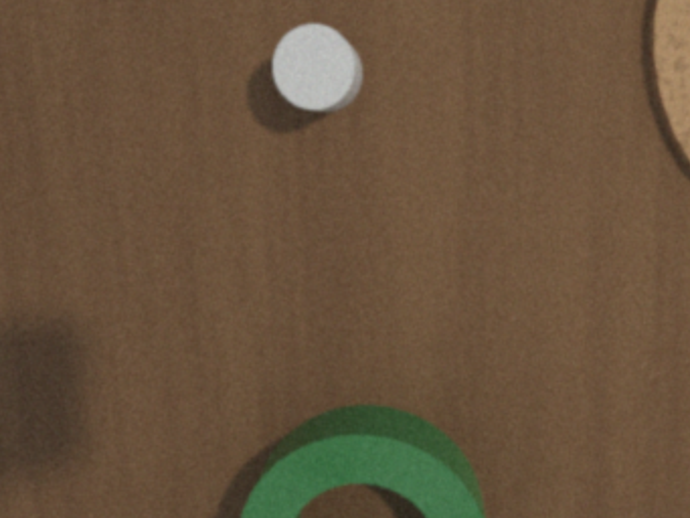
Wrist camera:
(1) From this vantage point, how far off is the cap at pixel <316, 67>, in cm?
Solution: 15.6 cm
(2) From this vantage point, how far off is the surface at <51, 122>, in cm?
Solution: 18.2 cm
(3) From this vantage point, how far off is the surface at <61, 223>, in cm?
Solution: 18.5 cm
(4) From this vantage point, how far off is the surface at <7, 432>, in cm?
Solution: 19.4 cm
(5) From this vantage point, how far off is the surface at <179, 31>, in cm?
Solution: 17.6 cm
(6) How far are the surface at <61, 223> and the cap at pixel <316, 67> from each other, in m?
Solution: 0.070 m
